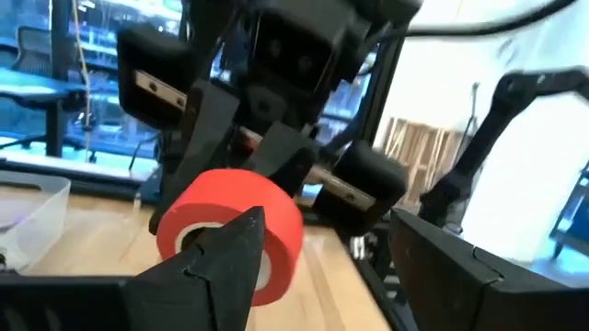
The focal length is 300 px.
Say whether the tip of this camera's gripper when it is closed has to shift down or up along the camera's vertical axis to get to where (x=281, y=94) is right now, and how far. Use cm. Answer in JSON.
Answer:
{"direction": "up", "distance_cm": 6.5}

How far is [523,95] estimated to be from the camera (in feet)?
2.07

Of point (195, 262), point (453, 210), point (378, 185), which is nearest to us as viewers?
point (195, 262)

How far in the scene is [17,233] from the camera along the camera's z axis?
0.33 metres

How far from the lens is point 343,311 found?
1.386 ft

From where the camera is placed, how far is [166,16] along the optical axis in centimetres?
275.6

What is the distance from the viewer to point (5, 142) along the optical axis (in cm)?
262.8

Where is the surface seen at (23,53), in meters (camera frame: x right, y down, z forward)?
(-2.286, -0.958, 2.467)

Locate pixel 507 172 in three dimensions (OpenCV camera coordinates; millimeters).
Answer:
(1962, 37, 2753)

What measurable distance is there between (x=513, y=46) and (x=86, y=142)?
3.77 m

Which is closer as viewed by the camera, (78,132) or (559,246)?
(78,132)

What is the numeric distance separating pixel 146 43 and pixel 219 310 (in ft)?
0.54

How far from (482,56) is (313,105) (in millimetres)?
3449

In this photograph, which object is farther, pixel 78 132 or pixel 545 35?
pixel 545 35

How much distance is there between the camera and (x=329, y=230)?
0.67 metres

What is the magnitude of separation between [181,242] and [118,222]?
0.46 meters

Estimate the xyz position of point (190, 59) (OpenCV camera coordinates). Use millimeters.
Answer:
(-65, -66, 179)

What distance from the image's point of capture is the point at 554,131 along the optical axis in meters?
2.61

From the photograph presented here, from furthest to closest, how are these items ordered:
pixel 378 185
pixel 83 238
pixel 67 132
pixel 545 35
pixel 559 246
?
pixel 559 246 > pixel 545 35 > pixel 67 132 > pixel 83 238 > pixel 378 185

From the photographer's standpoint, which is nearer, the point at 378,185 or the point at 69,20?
the point at 378,185

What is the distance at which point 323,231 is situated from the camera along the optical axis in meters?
0.65

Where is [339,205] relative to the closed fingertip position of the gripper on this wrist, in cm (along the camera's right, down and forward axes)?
(1.8, 0.5, 8.7)

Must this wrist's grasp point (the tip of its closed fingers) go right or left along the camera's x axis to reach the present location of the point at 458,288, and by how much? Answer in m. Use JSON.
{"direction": "right", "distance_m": 0.026}

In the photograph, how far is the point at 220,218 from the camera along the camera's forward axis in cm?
11.7

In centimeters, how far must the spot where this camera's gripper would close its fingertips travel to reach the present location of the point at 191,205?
5.2

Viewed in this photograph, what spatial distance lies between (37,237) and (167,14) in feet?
9.71

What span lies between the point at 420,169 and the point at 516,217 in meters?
1.15
